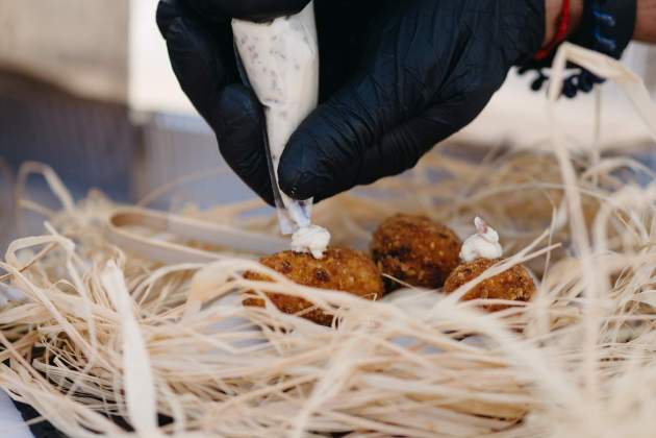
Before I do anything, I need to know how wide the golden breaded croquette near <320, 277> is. 2.9 centimeters.
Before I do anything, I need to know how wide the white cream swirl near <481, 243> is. 1.7 centimeters.
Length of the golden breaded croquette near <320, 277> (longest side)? 5.1 centimeters.
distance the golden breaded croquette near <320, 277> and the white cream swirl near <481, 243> 6.8 centimeters.
